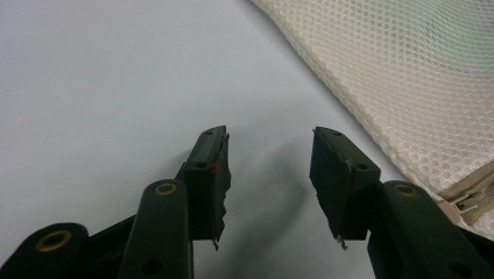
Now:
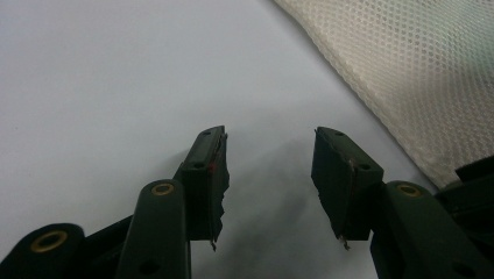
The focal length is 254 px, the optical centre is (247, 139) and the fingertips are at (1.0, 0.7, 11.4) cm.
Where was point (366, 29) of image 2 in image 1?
[340, 23]
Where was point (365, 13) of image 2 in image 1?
[338, 6]
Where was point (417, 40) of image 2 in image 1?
[394, 32]
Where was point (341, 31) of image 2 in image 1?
[314, 26]
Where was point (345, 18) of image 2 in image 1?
[318, 11]
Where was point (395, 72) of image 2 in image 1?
[371, 67]
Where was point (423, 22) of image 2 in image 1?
[399, 13]
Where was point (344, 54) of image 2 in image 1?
[317, 49]
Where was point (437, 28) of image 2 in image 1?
[414, 19]
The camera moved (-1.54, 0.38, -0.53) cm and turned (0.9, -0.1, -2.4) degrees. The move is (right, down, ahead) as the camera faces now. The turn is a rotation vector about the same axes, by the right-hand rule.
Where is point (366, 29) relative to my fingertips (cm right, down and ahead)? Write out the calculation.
Match in image 1: (340, 23)
Lens distortion: small
Without the rotation = (340, 23) rotated by (-0.9, 0.1, 2.4) degrees = (345, 32)
Parallax in x = 345 - 366 = -21 px
Pixels from centre = 345 - 247 = 98 px
Depth = (focal length · move right - pixels from centre · move ahead) / parallax = (254 · (-1.54) - 98 · (-0.53)) / (-21) = (-391.16 - (-51.94)) / (-21) = -339.22 / (-21) = 16.2 cm
Right of the camera = (x - centre x) · depth / focal length = (366 - 247) · 16.2 / 254 = 7.6 cm
Down from the camera = (y - centre y) · depth / focal length = (29 - 139) · 16.2 / 254 = -7.0 cm
Offset = (right, down, depth) - fingertips = (7.6, -7.0, 16.2) - (1.0, 0.7, 11.4) = (6.6, -7.7, 4.8) cm
Between the fingers? no
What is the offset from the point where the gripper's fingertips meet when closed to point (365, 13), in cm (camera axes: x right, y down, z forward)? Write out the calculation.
Match in image 1: (338, 6)
Lens distortion: small
Without the rotation = (338, 6) rotated by (-0.9, 0.1, 2.4) degrees = (343, 15)
Parallax in x = 343 - 365 = -22 px
Pixels from centre = 343 - 247 = 96 px
Depth = (focal length · move right - pixels from centre · move ahead) / parallax = (254 · (-1.54) - 96 · (-0.53)) / (-22) = (-391.16 - (-50.88)) / (-22) = -340.28 / (-22) = 15.5 cm
Right of the camera = (x - centre x) · depth / focal length = (365 - 247) · 15.5 / 254 = 7.2 cm
Down from the camera = (y - centre y) · depth / focal length = (13 - 139) · 15.5 / 254 = -7.7 cm
Offset = (right, down, depth) - fingertips = (7.2, -7.7, 15.5) - (1.0, 0.7, 11.4) = (6.2, -8.4, 4.1) cm
Between the fingers? no
